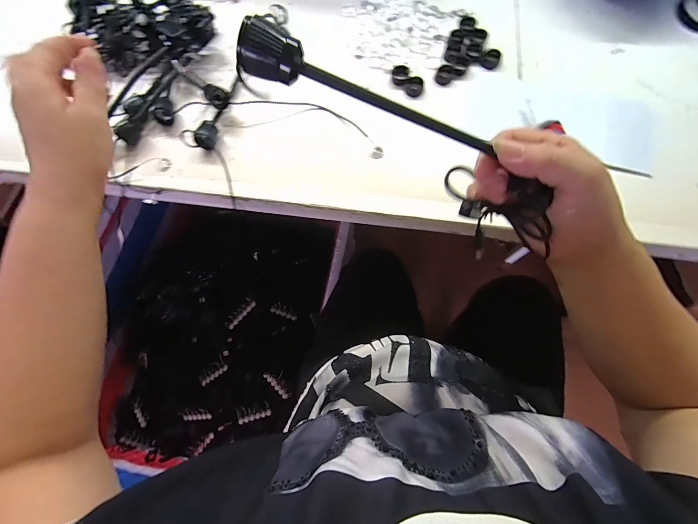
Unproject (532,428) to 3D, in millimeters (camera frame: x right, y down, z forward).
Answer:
(145, 132, 236)

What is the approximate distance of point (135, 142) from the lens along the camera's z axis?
421 mm

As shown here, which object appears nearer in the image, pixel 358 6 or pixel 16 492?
pixel 16 492

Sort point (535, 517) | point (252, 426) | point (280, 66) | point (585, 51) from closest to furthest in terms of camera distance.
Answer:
1. point (280, 66)
2. point (535, 517)
3. point (585, 51)
4. point (252, 426)

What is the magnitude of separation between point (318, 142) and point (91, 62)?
244mm

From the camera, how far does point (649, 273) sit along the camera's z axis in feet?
0.731

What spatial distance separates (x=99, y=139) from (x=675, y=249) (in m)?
0.590

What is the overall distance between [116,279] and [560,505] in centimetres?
100.3

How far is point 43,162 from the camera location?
0.214 m

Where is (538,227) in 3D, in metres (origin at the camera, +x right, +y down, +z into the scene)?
(0.142, -0.026, 0.223)

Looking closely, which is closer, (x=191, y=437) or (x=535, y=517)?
(x=535, y=517)

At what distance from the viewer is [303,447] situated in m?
0.238

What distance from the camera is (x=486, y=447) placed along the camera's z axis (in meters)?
0.232

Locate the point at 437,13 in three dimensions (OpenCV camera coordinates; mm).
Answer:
(141, -395, 474)

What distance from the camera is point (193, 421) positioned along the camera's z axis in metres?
0.806

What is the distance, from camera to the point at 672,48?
420 millimetres

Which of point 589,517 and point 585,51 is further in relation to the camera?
point 585,51

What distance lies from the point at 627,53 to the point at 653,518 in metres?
0.562

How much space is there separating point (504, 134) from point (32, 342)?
0.377 metres

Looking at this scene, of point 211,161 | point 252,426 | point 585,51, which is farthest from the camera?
point 252,426

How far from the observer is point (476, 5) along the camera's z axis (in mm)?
481

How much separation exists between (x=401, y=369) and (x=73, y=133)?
0.389 meters

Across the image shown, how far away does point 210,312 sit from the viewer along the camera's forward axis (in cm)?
77.4
